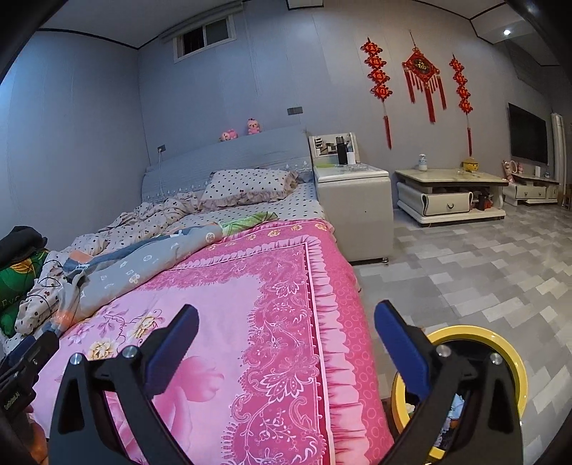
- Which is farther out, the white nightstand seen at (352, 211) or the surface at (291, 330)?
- The white nightstand seen at (352, 211) is deeper.
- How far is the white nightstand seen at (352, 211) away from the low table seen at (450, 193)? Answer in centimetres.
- I get 119.6 cm.
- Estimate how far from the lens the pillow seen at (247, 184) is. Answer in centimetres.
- Looks like 170.8 cm.
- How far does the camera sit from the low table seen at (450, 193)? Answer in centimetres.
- It's about 157.0 cm away.
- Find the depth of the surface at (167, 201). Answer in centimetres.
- Around 171.9 cm.
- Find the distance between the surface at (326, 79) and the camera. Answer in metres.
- Estimated at 1.850 m.
